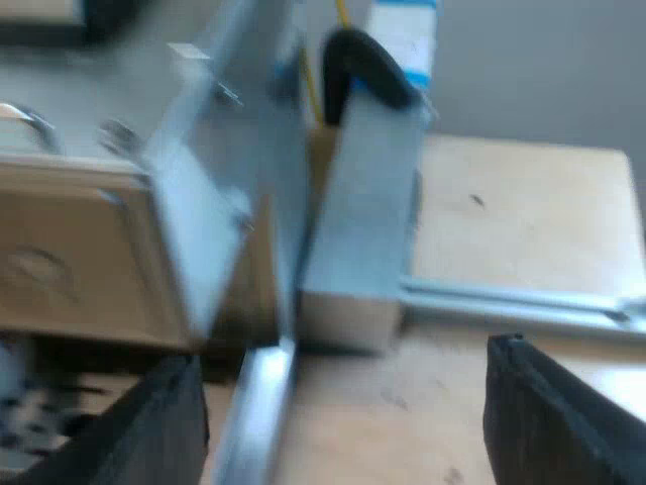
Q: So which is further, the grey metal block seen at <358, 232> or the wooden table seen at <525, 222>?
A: The wooden table.
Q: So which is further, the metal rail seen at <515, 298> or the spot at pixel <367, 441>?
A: The metal rail seen at <515, 298>.
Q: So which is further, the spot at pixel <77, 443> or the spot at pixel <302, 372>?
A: The spot at pixel <302, 372>.
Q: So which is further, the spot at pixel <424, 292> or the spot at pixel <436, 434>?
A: The spot at pixel <424, 292>.
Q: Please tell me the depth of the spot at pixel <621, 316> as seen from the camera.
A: 56.8 centimeters.
